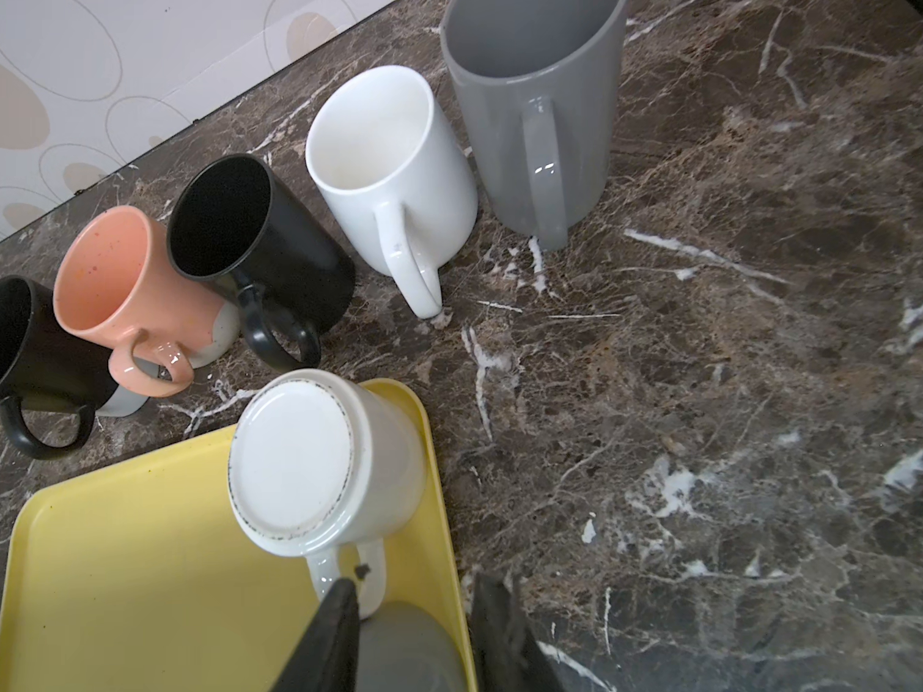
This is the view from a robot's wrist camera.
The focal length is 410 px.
(1) Which horizontal direction in the camera image points from the black mug at 227,235 toward the white mug at 370,189: right or left?
(1) right
(2) left
Solution: 1
(2) If this picture were projected onto a translucent screen, which side would the black mug at 227,235 be on for someone watching from behind it: left or right?
(1) right
(2) left
Solution: 1
